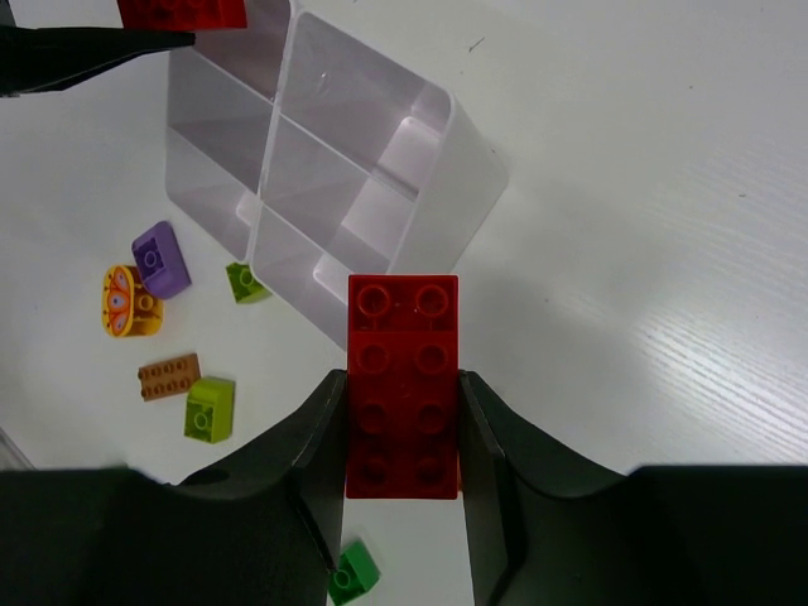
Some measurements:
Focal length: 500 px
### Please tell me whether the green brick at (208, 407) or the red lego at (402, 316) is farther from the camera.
green brick

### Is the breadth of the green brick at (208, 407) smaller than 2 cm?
No.

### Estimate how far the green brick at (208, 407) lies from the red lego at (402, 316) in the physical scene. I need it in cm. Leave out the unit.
31.4

